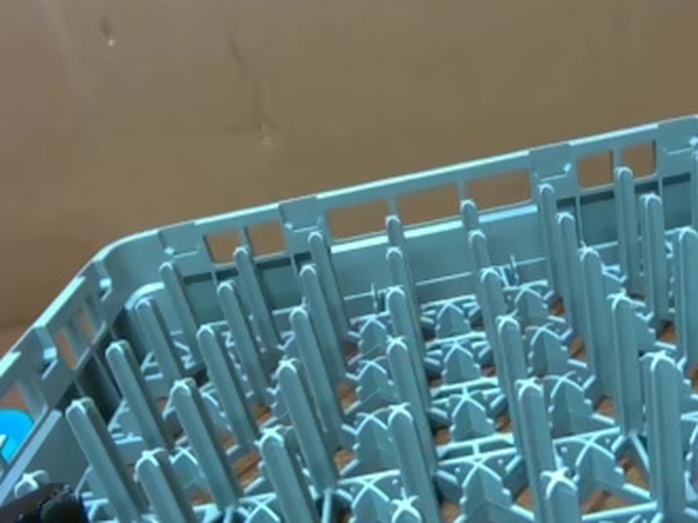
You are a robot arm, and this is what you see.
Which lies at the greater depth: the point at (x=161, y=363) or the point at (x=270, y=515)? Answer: The point at (x=161, y=363).
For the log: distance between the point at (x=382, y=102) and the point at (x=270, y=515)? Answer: 0.359 m.
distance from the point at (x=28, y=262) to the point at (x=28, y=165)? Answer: 0.097 m.
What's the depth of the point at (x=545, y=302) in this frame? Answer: 0.464 m.
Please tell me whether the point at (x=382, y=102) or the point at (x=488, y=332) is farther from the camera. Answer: The point at (x=382, y=102).
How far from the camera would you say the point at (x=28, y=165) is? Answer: 0.634 m.
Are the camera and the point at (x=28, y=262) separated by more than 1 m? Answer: No.
